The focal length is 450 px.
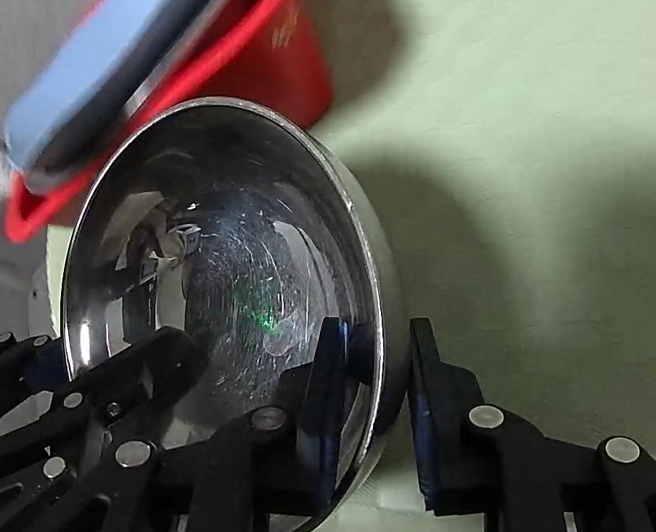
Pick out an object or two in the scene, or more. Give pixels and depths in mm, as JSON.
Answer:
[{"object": "round table", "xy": [583, 43], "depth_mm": 151}]

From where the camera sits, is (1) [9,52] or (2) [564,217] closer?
(2) [564,217]

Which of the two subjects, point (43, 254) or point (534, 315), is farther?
point (43, 254)

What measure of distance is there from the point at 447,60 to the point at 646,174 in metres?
0.10

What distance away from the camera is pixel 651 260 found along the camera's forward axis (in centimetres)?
12.1

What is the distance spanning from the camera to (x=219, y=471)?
67mm

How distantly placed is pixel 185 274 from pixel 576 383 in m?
0.15

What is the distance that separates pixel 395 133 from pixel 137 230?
0.385 ft

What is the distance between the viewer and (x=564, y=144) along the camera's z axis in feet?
0.48

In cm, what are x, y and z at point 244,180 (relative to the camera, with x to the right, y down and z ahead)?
(-2.9, -2.9, 15.1)

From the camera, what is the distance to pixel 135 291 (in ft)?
0.58

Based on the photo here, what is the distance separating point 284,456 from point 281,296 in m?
0.08

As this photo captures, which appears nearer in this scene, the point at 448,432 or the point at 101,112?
the point at 448,432

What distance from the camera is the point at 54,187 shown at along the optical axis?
0.16 metres

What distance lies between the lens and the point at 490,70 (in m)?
0.17

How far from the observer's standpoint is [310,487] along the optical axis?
6.8 cm

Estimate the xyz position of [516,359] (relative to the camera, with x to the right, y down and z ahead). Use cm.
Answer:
(6.2, 3.2, 13.7)

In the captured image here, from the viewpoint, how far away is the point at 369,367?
11.5 cm
